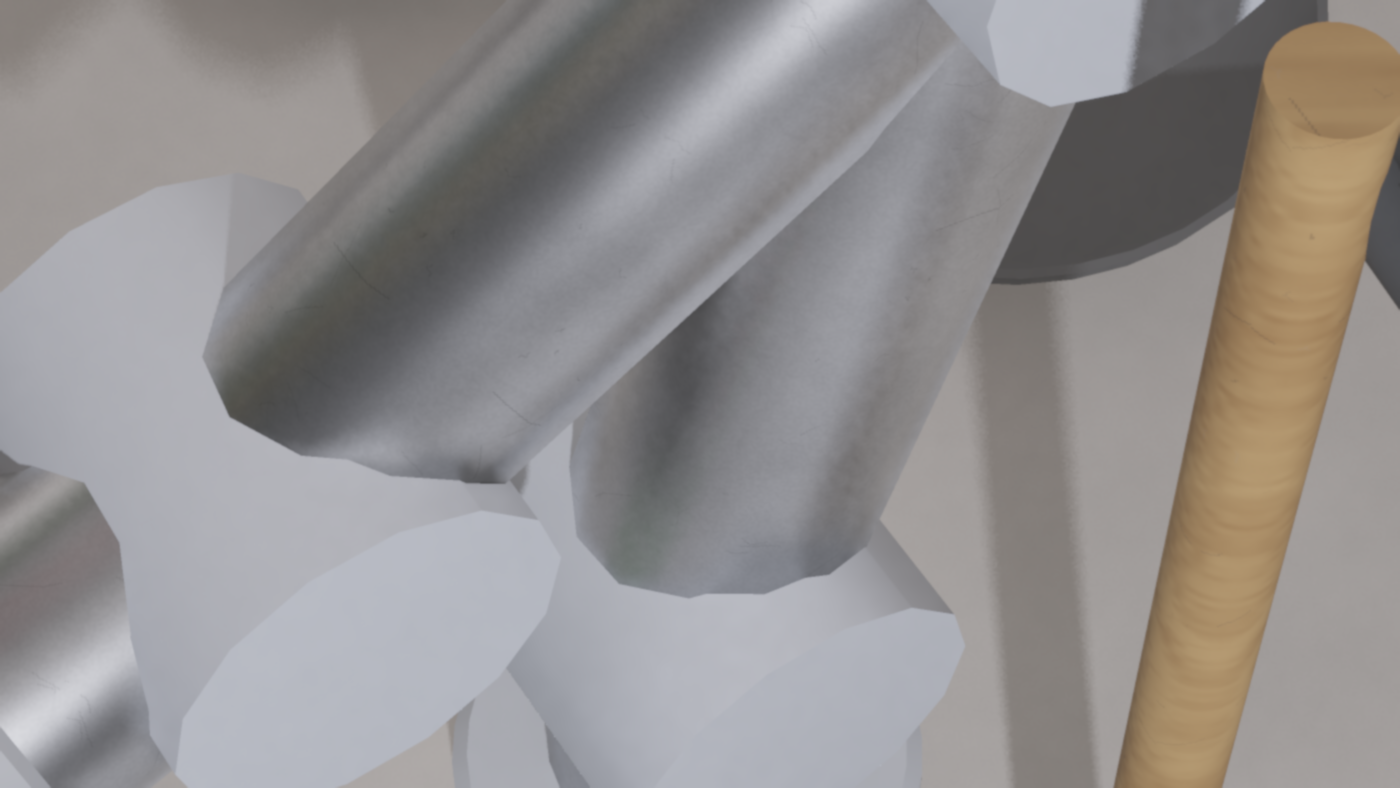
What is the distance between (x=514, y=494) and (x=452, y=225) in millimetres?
70

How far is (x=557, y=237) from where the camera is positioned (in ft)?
2.168

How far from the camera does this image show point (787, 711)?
2.546 ft

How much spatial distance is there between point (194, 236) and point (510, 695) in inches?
8.34

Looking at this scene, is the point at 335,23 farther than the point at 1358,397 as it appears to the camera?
Yes

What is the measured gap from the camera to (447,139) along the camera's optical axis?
66.9cm

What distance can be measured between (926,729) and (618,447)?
203mm

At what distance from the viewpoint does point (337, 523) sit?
2.244ft

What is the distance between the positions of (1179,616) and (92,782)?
22.5 centimetres

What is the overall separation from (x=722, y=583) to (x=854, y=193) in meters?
0.120

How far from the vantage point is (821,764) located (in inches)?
31.93

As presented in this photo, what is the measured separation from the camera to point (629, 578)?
2.527ft

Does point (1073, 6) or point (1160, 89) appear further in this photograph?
point (1160, 89)

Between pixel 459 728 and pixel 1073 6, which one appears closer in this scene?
pixel 1073 6

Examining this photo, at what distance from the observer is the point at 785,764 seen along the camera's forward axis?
2.619ft

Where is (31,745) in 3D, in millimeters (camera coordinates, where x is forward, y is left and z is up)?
(695, 131, -69)

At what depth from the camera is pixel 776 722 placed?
2.549 feet

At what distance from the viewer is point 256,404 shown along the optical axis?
2.276 ft

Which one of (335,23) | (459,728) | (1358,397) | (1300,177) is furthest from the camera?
(335,23)

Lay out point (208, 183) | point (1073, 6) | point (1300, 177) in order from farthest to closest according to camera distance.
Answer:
1. point (208, 183)
2. point (1073, 6)
3. point (1300, 177)

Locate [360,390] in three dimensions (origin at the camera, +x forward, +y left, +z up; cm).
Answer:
(68.3, 6.6, 0.1)

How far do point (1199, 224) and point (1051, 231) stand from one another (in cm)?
5.9

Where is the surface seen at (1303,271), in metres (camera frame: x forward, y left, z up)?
(0.526, -0.090, 0.018)
